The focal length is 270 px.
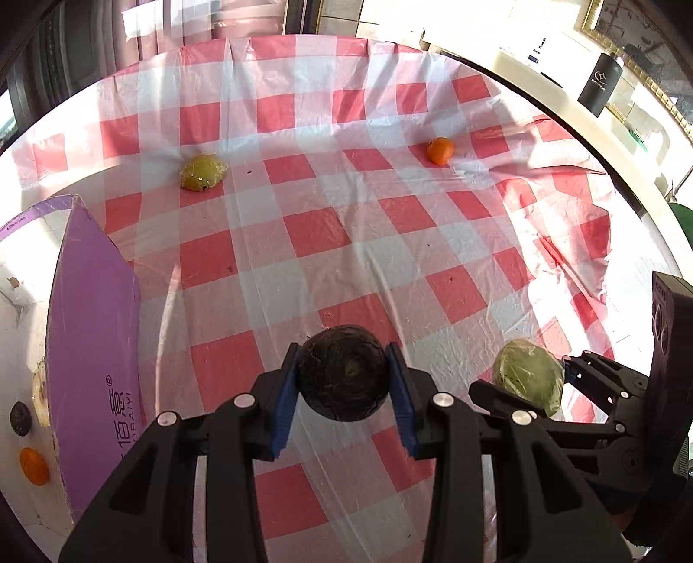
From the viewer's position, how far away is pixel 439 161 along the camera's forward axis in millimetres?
365

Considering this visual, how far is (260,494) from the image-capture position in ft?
0.469

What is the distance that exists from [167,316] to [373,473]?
0.697 feet

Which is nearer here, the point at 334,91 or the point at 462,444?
the point at 462,444

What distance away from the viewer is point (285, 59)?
24.4cm

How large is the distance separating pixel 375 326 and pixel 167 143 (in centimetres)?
33.2

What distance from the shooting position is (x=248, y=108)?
10.95 inches

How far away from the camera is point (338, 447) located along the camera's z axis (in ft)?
0.564

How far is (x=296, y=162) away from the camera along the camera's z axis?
0.319 meters

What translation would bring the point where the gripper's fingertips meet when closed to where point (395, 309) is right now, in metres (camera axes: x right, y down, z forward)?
(0.045, -0.013, 0.106)

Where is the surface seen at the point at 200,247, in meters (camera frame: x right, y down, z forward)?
(-0.143, -0.037, 0.235)

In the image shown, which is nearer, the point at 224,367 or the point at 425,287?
the point at 224,367

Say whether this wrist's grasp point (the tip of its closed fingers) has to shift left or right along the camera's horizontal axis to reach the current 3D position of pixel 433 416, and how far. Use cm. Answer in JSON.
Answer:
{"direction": "right", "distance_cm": 2.8}

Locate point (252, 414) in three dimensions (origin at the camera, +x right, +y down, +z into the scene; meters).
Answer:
(-0.029, 0.040, 0.073)

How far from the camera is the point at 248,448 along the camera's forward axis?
0.064 metres

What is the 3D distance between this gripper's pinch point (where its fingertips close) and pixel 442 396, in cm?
6.1

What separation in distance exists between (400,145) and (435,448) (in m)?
0.421

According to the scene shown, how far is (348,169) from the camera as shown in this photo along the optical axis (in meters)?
0.328

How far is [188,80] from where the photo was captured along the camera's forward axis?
0.202 metres

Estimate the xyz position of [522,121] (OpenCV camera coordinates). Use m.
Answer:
(0.264, -0.245, 0.276)

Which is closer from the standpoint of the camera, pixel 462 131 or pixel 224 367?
pixel 224 367

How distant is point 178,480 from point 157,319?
19.1cm

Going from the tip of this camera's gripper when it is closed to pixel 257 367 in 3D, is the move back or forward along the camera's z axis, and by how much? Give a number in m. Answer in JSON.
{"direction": "forward", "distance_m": 0.061}

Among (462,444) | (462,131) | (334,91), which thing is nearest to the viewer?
(462,444)

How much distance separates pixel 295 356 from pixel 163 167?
0.322 meters

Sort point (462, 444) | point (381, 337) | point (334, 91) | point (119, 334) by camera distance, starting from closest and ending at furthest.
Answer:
point (462, 444)
point (119, 334)
point (381, 337)
point (334, 91)

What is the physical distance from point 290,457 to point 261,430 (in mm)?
123
